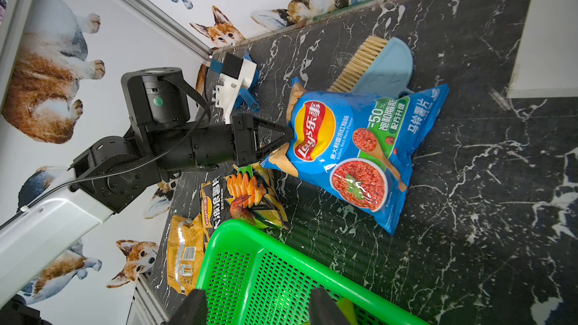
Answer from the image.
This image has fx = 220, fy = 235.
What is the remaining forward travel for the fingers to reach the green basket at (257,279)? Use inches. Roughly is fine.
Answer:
9in.
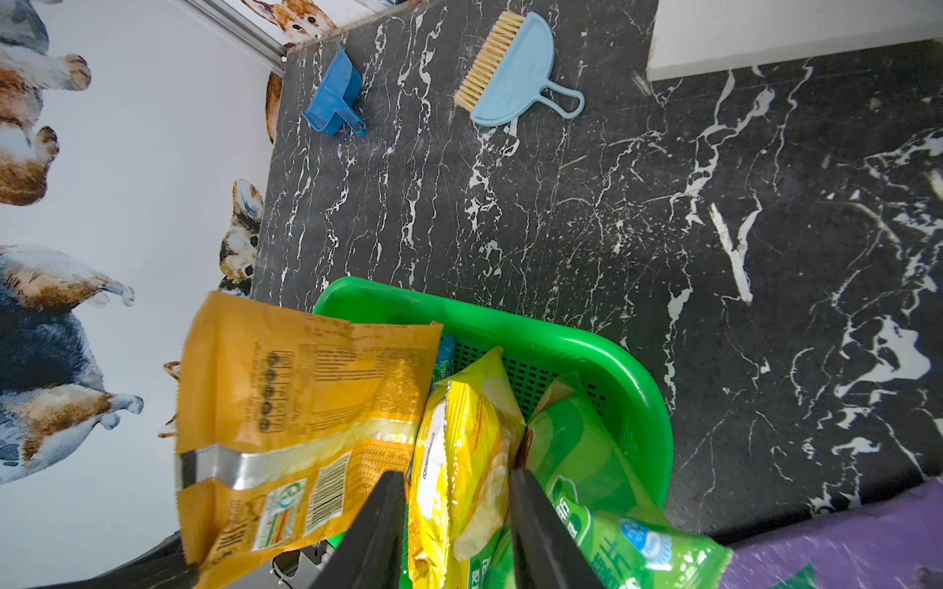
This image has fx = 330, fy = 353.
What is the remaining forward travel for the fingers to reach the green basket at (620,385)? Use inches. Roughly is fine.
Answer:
5in.
